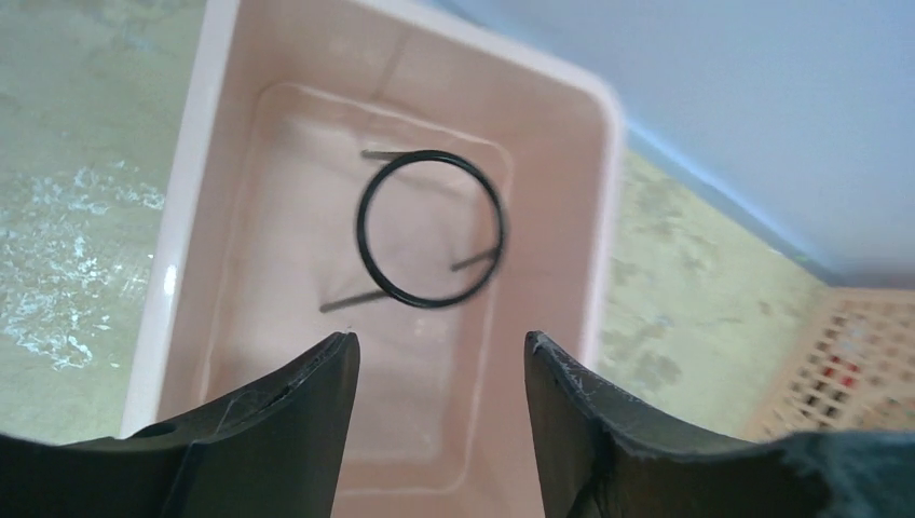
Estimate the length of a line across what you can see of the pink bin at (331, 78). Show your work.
True span ≈ 21.1 cm
Edges: (163, 218), (601, 304)
Span in the image = sqrt((601 - 163)^2 + (304 - 218)^2) = 446 px
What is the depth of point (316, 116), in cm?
32.2
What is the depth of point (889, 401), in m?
0.443
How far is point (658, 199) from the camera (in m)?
0.468
